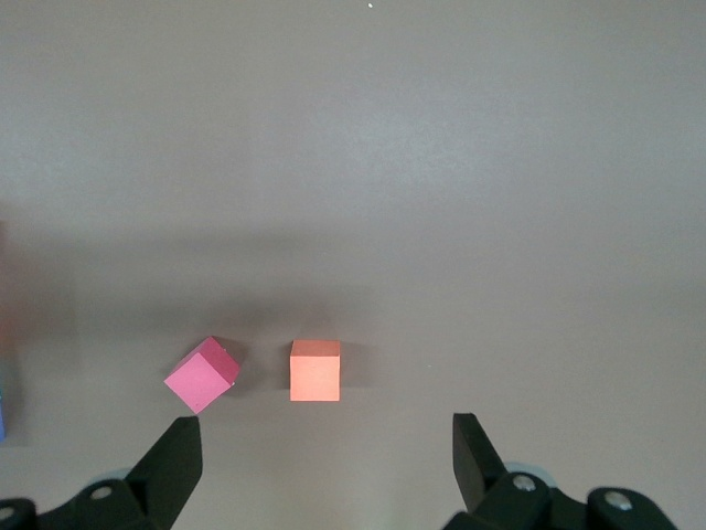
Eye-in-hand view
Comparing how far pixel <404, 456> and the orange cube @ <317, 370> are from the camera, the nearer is the orange cube @ <317, 370>.
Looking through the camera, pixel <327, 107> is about 52.5 cm away.
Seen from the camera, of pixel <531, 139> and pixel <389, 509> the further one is pixel <389, 509>.
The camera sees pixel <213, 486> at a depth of 61.5 cm.
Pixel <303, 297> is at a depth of 56.9 cm.
